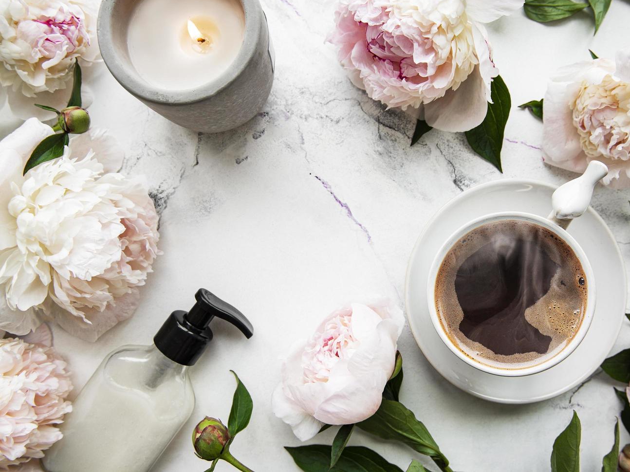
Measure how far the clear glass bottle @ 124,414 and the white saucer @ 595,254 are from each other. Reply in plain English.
They're about 34.4 cm apart.
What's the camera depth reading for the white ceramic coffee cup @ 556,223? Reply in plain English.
That's 44.8 cm.
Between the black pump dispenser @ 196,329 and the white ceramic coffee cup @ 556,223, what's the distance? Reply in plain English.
They're about 24.7 cm apart.
